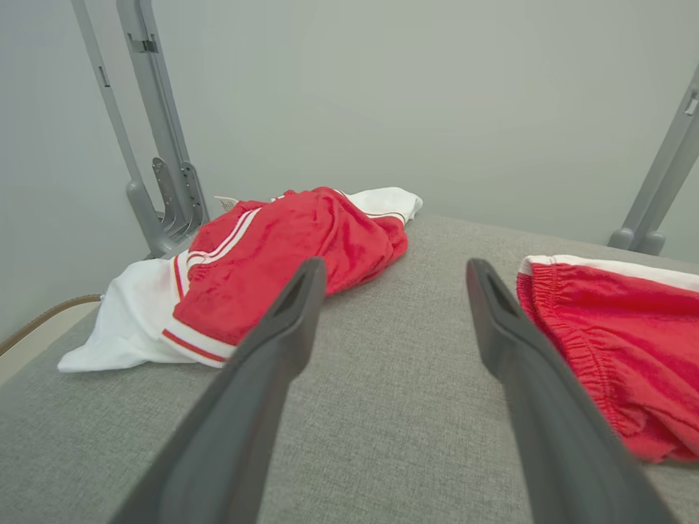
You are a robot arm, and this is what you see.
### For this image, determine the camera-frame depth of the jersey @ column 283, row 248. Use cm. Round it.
The camera is 28 centimetres from the jersey @ column 283, row 248.

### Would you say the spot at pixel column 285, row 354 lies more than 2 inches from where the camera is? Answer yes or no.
yes

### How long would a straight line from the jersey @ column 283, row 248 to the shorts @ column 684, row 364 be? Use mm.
Approximately 282 millimetres.

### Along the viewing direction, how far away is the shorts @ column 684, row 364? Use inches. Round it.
That's 8 inches.

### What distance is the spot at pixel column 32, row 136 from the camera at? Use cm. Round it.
Estimated at 54 centimetres.

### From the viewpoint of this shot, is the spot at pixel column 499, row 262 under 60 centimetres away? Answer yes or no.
yes

